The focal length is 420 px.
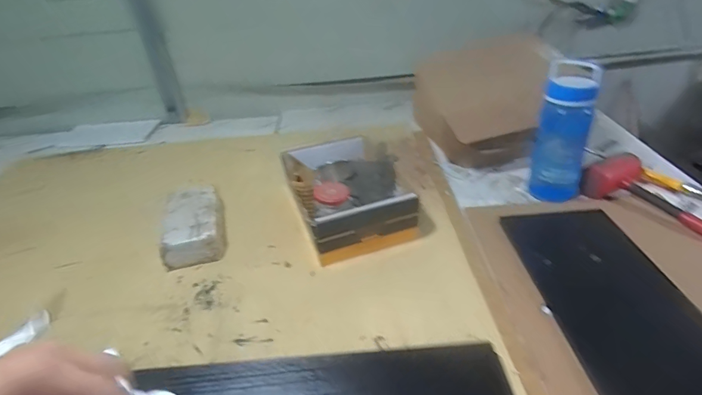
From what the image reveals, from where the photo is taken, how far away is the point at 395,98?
1496mm

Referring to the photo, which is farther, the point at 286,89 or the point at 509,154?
the point at 286,89

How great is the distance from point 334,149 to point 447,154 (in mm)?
307

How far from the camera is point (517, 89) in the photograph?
44.56 inches

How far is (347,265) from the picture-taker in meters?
0.779

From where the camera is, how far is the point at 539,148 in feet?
2.914

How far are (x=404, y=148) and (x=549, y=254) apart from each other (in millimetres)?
466

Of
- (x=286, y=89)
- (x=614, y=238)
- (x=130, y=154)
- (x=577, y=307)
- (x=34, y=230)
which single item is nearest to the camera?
(x=577, y=307)

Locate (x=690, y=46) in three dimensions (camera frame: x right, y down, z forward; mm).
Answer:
(1132, -502, 1395)

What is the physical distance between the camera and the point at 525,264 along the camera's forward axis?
75.7cm

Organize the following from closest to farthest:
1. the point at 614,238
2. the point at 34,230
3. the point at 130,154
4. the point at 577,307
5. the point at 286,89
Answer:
the point at 577,307
the point at 614,238
the point at 34,230
the point at 130,154
the point at 286,89

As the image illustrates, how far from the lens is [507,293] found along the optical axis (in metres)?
0.710

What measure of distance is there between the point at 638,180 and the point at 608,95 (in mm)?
700

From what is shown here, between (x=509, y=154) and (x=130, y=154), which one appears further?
(x=130, y=154)

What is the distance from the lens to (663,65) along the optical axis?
1.461 meters

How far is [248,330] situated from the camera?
0.689 meters

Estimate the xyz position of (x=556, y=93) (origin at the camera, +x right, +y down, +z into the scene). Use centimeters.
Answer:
(41.8, -21.2, 85.2)

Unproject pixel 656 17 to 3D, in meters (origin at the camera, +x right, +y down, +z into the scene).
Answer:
(0.962, -0.566, 1.318)

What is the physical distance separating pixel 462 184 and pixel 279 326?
56.7 cm

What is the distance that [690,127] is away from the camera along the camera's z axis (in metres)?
1.572

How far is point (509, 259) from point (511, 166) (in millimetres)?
381

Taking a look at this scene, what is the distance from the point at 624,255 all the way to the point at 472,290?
282 mm

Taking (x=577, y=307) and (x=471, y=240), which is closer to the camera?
(x=577, y=307)
